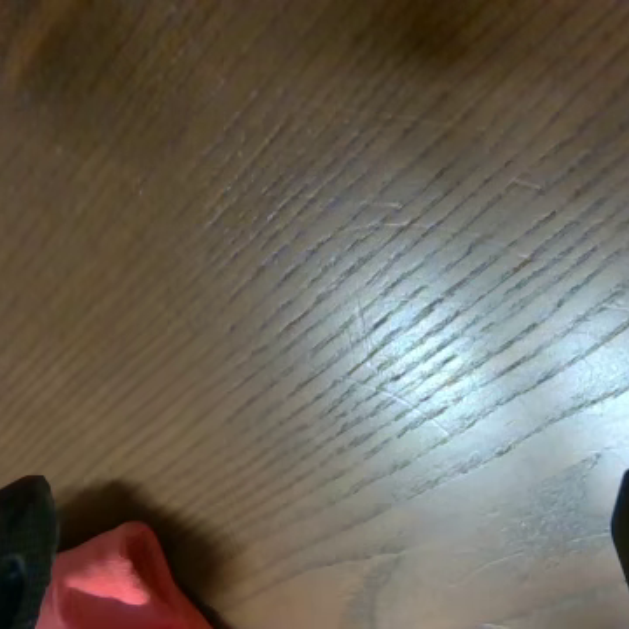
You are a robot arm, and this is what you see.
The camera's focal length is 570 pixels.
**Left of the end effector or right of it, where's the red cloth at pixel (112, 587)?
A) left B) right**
A)

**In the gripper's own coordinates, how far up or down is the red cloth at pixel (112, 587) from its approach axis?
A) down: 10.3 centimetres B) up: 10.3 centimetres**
A)

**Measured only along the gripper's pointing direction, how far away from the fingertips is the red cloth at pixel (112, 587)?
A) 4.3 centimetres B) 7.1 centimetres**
B)

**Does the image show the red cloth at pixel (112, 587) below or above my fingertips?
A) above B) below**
B)

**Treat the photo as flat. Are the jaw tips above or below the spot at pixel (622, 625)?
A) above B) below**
A)

